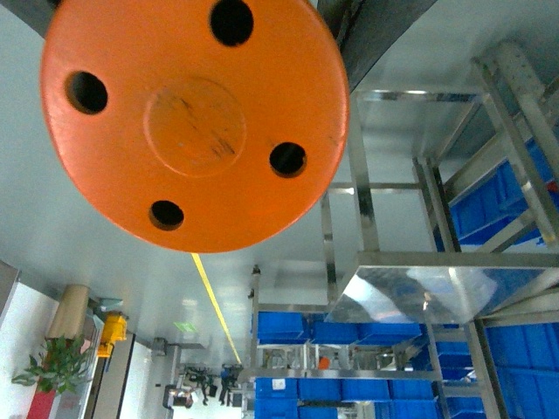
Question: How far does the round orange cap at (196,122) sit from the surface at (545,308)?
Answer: 1231mm

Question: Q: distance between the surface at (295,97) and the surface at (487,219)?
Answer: 1539mm

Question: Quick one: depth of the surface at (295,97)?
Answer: 74mm

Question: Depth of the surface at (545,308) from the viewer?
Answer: 975mm

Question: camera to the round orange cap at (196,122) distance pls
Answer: 76mm

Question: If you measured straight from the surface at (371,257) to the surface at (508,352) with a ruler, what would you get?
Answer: 787mm

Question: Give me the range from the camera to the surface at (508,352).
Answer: 1192mm

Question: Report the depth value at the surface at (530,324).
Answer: 1104mm

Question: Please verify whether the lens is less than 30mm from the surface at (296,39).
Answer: no

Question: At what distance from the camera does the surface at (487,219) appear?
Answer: 1364mm

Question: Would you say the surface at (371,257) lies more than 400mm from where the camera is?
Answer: yes

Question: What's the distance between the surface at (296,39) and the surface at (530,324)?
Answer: 1382mm

